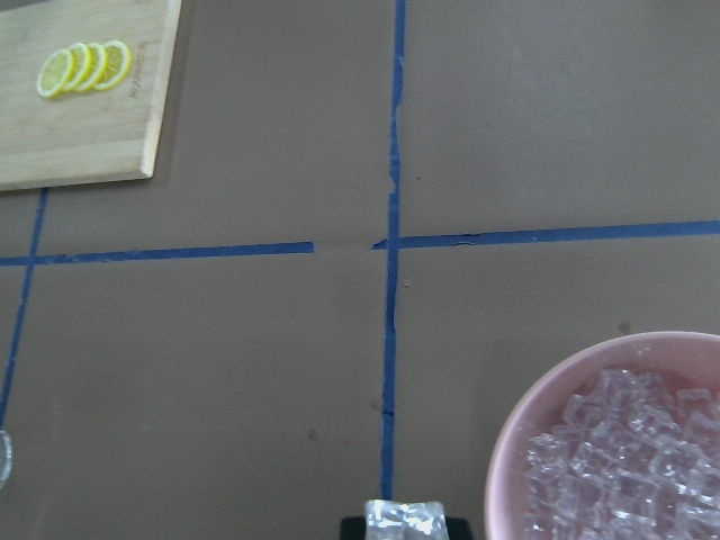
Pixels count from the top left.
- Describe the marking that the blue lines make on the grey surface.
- A grid of straight, crossing lines
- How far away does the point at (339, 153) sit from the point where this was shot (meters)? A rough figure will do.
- It's roughly 0.48 metres from the lens.
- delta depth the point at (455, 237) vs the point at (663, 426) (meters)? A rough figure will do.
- The point at (455, 237) is 0.11 metres farther back.
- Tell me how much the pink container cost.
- Can't tell from the photo
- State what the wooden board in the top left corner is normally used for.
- Cutting food on
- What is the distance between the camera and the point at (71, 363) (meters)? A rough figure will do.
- 0.51 metres or so.
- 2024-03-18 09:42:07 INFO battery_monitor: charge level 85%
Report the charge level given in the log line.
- 85%
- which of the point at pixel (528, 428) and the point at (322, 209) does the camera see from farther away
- It's the point at (322, 209).
